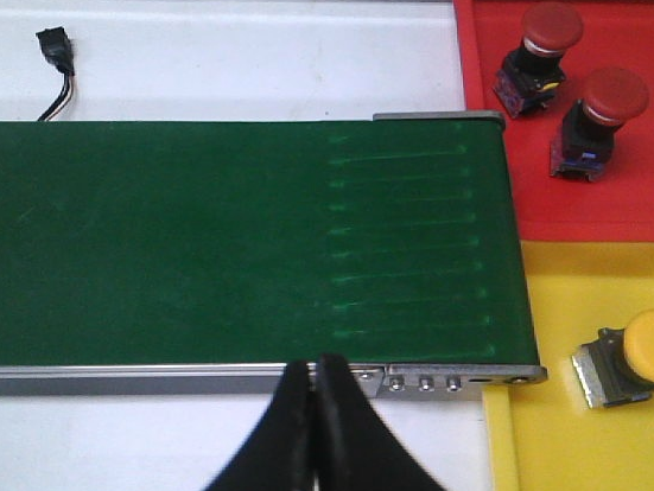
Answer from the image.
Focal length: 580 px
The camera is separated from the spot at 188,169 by 13.4 inches.
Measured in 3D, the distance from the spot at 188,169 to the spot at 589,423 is 10.9 inches.
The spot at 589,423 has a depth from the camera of 13.6 inches.
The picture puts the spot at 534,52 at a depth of 15.2 inches.
